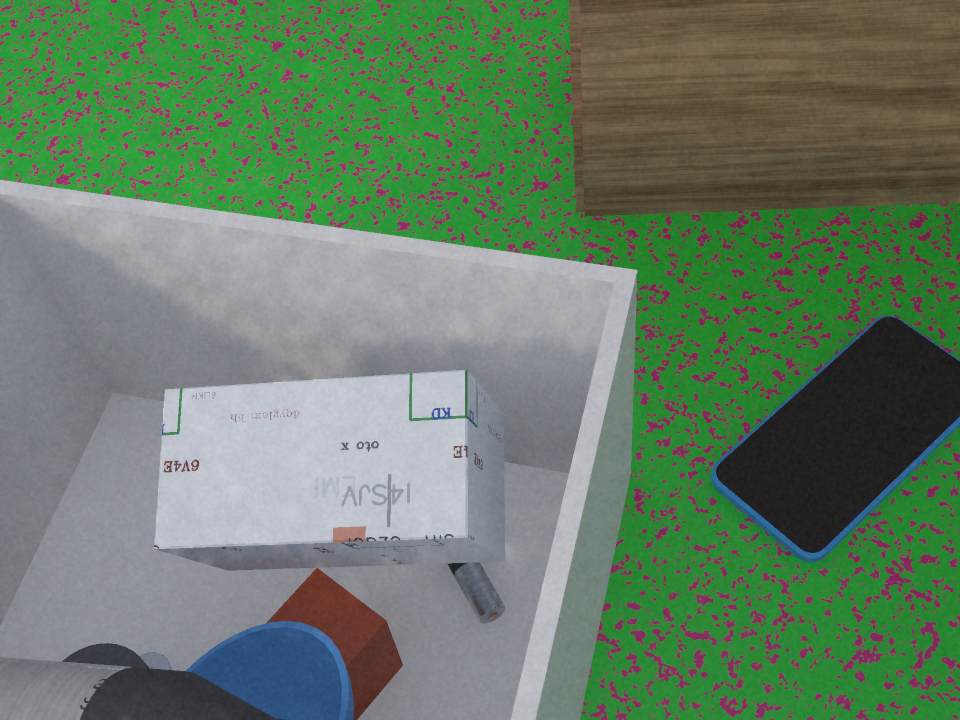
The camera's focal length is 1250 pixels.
The longest visible dimension of the box near (333,473) is 147 mm.
Between the phone and the box near (333,473), the one closer to the camera is the box.
